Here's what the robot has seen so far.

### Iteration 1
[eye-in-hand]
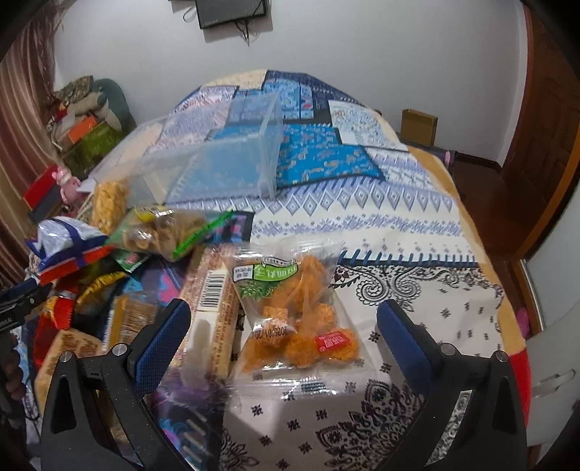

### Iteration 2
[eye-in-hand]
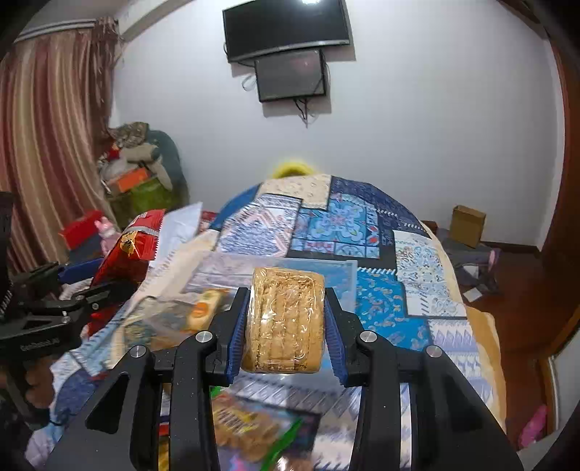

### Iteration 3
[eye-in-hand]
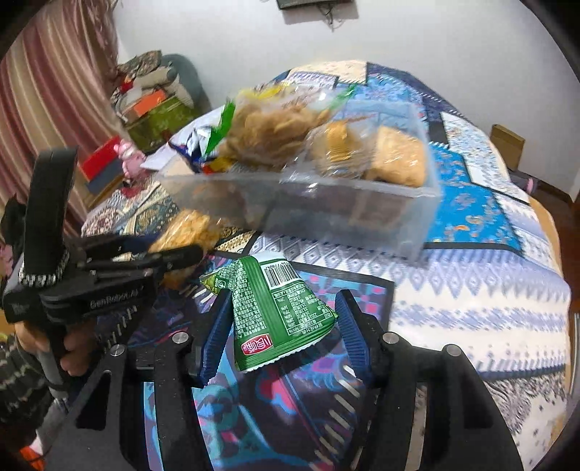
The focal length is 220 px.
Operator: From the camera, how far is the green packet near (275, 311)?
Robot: about 4.2 in
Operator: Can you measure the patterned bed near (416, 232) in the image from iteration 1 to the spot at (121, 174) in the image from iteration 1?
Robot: about 12.9 in
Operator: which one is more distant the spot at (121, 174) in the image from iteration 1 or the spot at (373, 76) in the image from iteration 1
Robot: the spot at (373, 76) in the image from iteration 1
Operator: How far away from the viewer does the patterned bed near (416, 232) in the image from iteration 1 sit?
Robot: about 7.1 in
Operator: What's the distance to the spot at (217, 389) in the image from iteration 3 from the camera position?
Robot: about 4.8 in
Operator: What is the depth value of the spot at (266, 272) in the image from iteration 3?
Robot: about 4.8 in
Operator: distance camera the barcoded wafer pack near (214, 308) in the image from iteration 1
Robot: about 5.0 in
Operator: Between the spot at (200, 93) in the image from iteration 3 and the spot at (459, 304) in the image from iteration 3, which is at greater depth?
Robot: the spot at (200, 93) in the image from iteration 3
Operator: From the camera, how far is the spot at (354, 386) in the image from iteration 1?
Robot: about 4.0 in
